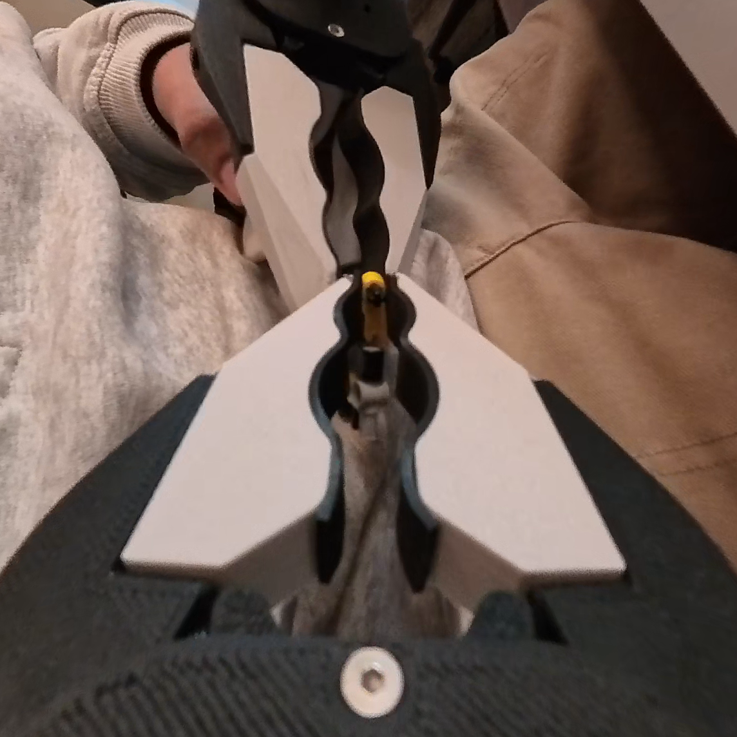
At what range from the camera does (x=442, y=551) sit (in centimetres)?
7.3

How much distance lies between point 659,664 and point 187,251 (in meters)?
0.195

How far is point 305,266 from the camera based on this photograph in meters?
0.154

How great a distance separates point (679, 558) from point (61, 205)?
21.4cm

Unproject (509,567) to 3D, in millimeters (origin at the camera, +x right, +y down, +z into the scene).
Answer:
(17, 24, 66)

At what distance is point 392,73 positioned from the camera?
188 millimetres

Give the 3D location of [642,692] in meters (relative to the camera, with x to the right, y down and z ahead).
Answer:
(0.026, 0.030, 0.052)

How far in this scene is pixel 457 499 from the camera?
0.074m

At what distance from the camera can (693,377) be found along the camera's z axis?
0.487 ft

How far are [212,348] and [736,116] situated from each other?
0.515 ft

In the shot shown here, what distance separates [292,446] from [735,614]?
5.9 centimetres

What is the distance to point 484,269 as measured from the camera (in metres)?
0.193

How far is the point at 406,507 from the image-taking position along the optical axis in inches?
2.95

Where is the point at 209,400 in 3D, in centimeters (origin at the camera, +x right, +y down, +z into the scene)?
(-2.7, 0.5, 9.0)

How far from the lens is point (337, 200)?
20.6 centimetres

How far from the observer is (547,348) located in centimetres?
17.5
